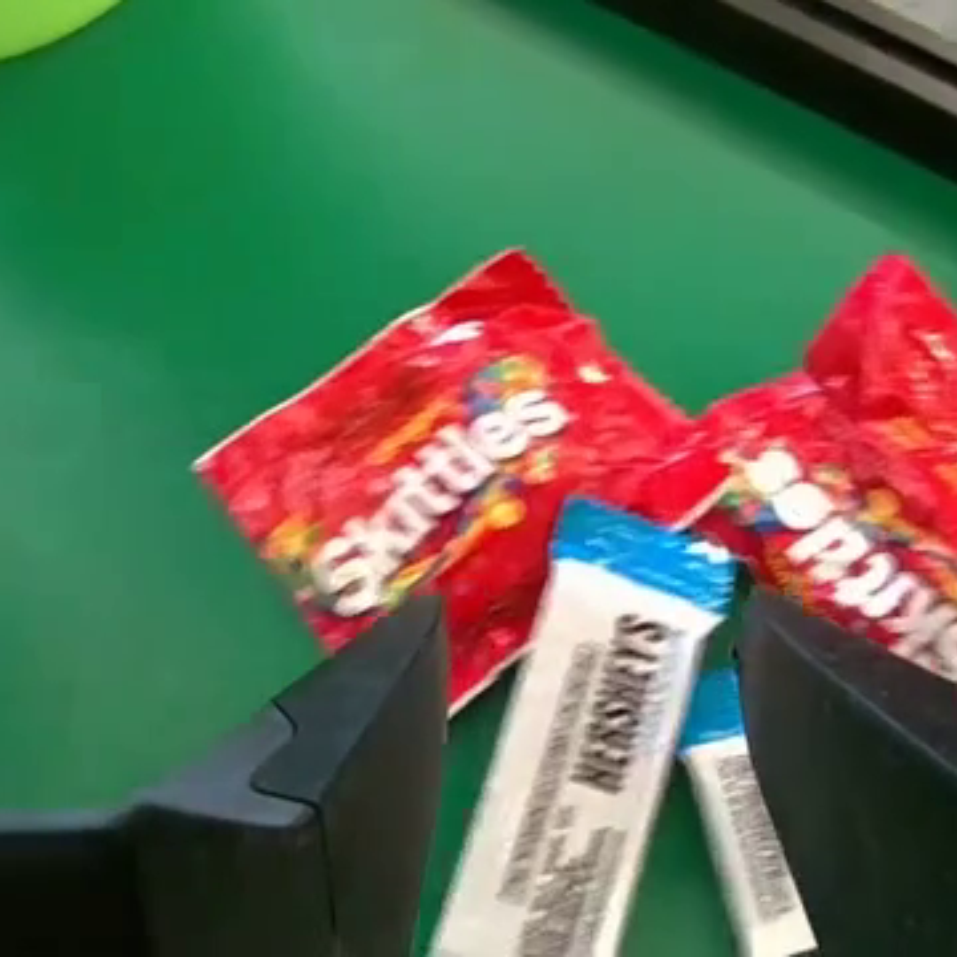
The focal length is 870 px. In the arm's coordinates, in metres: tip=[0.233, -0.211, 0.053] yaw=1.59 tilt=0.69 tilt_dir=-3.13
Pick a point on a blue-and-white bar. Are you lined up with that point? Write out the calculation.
Blue-and-white bar: pixel (591, 697)
Where the gripper would land if it went straight down: (581, 671)
Gap right in the image ~ 0.002 m
Gap up in the image ~ -0.005 m
Image right, in the arm's axes = (cos(yaw), sin(yaw)) = (cos(1.59), sin(1.59)) = (-0.019, 1.000)
Image up, in the arm's axes = (-sin(yaw), cos(yaw)) = (-1.000, -0.019)
Move = gap right * image right + gap up * image up = 0.002 * (-0.019, 1.000) + (-0.005) * (-1.000, -0.019) = (0.005, 0.002) m
Goal = tip + move = (0.233, -0.211) + (0.005, 0.002) = (0.238, -0.209) m
Distance to move = sqrt(0.005**2 + 0.002**2) = 0.005 m
Lined up (within 0.02 m)? 0.005 < 0.02, so yes
